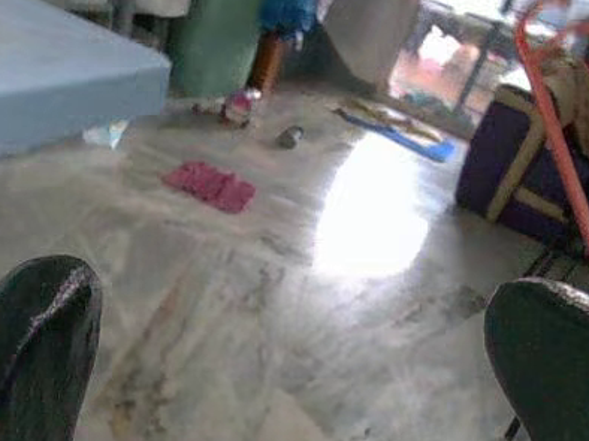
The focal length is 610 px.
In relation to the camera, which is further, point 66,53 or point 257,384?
point 257,384

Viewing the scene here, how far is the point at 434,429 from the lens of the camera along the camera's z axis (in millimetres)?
1264

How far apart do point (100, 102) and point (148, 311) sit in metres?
0.903

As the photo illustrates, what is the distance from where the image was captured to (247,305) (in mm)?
1413

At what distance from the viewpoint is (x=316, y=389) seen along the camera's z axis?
1.249 meters

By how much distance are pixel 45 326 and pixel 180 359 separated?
116.5 centimetres

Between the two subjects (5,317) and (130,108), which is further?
(130,108)

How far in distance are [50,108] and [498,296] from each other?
357 mm

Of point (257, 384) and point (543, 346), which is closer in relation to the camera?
point (543, 346)

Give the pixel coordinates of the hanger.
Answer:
(562, 153)

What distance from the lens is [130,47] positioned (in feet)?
1.663

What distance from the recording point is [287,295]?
4.937 feet

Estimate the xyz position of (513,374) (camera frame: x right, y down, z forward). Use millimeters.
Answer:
(34, 24, 96)

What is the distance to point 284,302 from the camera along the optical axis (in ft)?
4.821

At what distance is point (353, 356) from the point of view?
1.382m

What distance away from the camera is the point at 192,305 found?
4.421 ft

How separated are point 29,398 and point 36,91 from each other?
0.348m

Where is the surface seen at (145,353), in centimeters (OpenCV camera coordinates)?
(-29.3, 26.2, 117.3)
